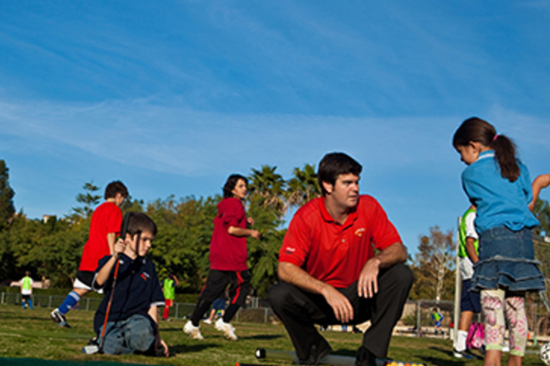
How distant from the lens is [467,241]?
9.72 m

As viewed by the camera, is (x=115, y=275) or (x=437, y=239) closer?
(x=115, y=275)

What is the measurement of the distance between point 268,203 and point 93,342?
1769 inches

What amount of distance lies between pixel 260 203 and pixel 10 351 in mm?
44026

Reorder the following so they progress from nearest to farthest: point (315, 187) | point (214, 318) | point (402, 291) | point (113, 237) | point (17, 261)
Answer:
point (402, 291) → point (113, 237) → point (214, 318) → point (315, 187) → point (17, 261)

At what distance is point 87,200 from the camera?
68.4 m

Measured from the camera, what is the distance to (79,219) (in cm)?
7647

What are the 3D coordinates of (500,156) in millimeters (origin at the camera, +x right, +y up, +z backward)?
(1708, 210, -5562)

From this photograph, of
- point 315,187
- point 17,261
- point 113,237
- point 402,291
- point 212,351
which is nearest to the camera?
point 402,291

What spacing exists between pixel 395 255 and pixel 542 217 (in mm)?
64691

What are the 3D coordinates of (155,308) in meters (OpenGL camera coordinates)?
(-1.05, -1.10, -6.16)

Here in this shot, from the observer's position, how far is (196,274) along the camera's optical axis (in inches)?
2134

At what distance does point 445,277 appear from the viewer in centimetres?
6952

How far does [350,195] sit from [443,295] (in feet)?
217

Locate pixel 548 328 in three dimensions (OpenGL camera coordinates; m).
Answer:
(7.81, -4.16, -21.38)

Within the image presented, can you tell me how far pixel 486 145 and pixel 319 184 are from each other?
1344 mm

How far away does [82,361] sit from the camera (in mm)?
4915

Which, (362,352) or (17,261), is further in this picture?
(17,261)

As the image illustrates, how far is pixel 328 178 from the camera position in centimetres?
551

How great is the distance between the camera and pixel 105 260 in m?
6.07

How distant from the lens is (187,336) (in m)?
9.38

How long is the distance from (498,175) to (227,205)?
4.73m

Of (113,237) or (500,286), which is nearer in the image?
(500,286)
